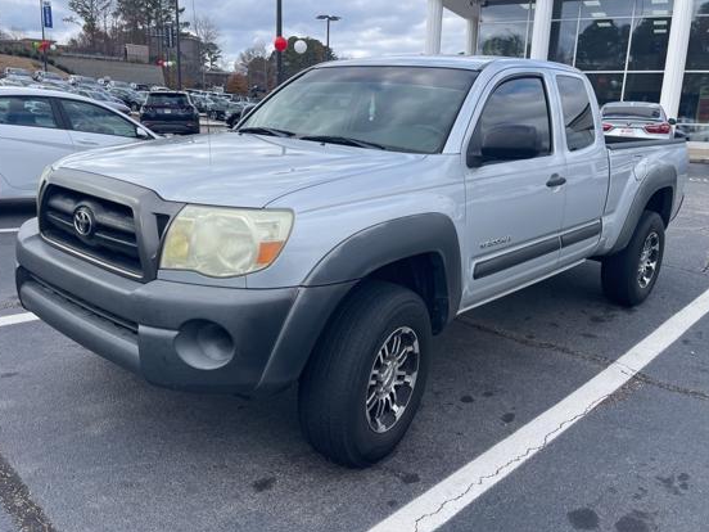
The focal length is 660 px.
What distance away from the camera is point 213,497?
2736mm

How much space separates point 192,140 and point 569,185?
2352 millimetres

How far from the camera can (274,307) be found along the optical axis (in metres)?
2.45

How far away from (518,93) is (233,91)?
78033 mm

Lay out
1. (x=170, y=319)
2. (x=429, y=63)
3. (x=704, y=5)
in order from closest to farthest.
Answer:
1. (x=170, y=319)
2. (x=429, y=63)
3. (x=704, y=5)

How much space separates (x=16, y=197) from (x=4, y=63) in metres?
84.1

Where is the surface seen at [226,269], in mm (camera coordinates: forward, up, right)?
(2488, -12, -481)

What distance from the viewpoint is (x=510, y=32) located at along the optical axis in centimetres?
2728

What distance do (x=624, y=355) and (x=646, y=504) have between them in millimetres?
1825

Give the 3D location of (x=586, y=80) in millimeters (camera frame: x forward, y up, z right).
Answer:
(4808, 1351, 1687)

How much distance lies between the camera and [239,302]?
2.42 meters

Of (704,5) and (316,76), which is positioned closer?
(316,76)

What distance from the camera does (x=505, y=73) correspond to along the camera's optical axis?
152 inches

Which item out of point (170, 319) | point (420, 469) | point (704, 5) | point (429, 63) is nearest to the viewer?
point (170, 319)

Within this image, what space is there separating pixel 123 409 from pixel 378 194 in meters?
1.76

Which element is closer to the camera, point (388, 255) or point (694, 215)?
point (388, 255)

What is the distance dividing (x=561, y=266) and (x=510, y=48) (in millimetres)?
25267

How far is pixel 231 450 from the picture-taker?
3102 millimetres

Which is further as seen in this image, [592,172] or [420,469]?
[592,172]

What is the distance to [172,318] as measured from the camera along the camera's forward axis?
247 cm

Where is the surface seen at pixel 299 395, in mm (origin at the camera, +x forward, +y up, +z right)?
(2774, -540, -228)

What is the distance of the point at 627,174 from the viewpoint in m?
4.99

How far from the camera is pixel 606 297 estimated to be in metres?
5.62
